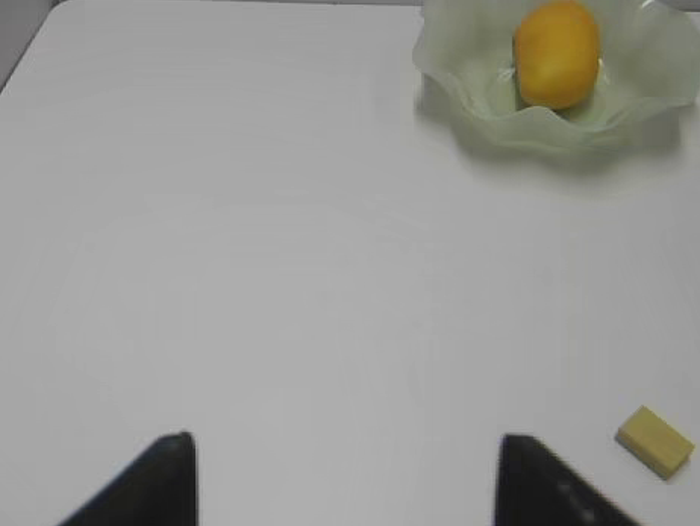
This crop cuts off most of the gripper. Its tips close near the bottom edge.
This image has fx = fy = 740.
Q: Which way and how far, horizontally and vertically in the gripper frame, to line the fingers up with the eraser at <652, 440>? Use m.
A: 0.160 metres to the right; 0.132 metres down
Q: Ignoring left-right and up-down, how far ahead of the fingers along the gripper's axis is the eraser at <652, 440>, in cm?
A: about 22.9 centimetres
